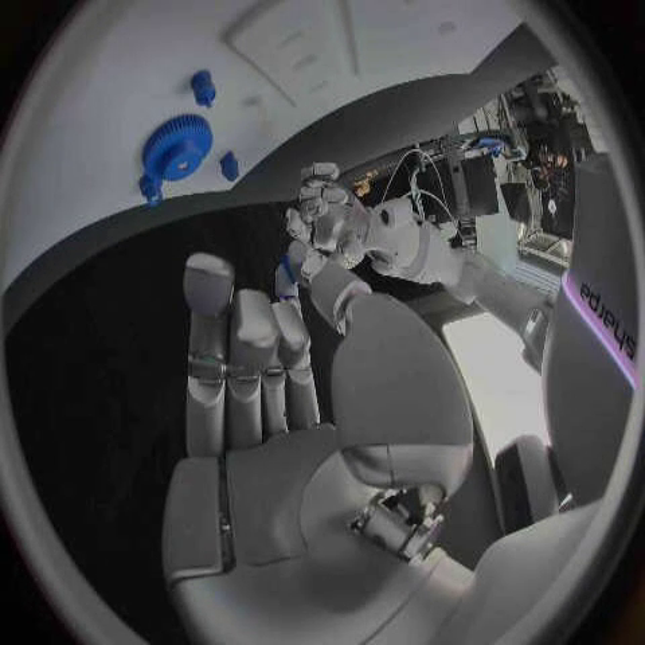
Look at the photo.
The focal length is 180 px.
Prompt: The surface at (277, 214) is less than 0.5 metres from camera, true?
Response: no

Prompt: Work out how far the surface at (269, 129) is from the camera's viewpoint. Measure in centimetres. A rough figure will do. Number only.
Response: 16

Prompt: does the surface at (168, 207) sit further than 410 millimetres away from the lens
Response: no

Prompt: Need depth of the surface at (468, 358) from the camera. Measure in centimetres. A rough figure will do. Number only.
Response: 173

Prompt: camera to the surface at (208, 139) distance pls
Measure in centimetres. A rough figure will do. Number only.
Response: 11

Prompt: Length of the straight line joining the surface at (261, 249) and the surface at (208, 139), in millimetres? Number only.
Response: 1013

